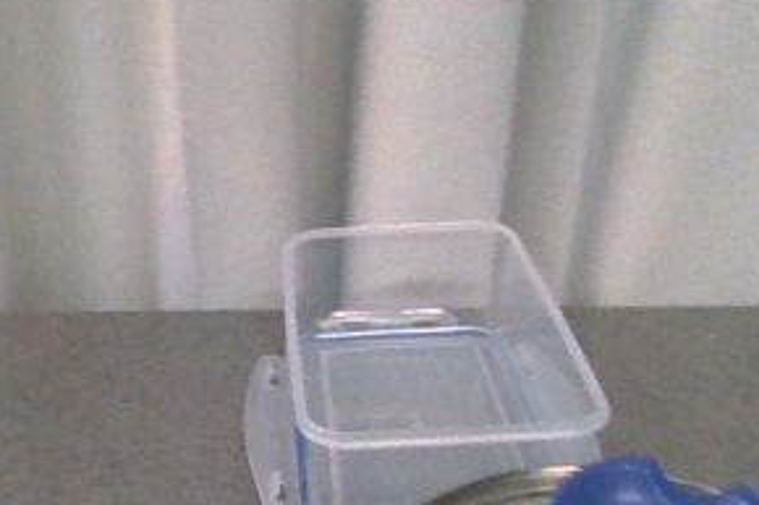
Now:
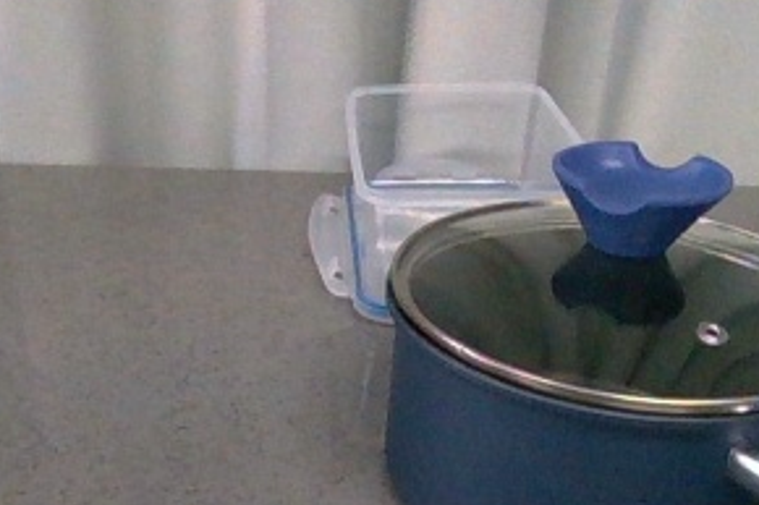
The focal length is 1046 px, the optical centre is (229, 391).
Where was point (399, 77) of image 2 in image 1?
[343, 202]
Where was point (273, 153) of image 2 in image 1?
[204, 285]
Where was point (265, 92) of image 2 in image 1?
[189, 226]
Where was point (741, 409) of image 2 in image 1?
out of view
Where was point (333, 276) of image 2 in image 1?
[276, 497]
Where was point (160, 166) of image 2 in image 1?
[75, 305]
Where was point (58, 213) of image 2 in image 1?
out of view
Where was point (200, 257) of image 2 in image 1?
[118, 459]
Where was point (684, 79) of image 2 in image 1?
[669, 196]
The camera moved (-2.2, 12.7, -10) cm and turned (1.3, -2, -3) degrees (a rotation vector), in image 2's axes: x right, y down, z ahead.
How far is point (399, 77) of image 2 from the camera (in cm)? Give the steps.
Same point in image 1: (343, 202)
Lens distortion: small
Without the rotation = (343, 202) rotated by (-1.3, 2, 3) degrees = (389, 233)
Parallax in y = 233 - 77 = 156 px
Pixels from centre = 233 - 391 = -158 px
Depth = (focal length * move down - pixels from centre * move ahead) / parallax = (1046 * 12.7 - (-158) * (-10)) / 156 = (13284.2 - 1580) / 156 = 11704.2 / 156 = 75.0 cm
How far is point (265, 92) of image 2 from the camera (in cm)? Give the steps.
Same point in image 1: (189, 226)
Lens distortion: small
Without the rotation = (189, 226) rotated by (-1.3, 2, 3) degrees = (234, 249)
Parallax in y = 249 - 92 = 157 px
Pixels from centre = 249 - 391 = -142 px
Depth = (focal length * move down - pixels from centre * move ahead) / parallax = (1046 * 12.7 - (-142) * (-10)) / 157 = (13284.2 - 1420) / 157 = 11864.2 / 157 = 75.6 cm
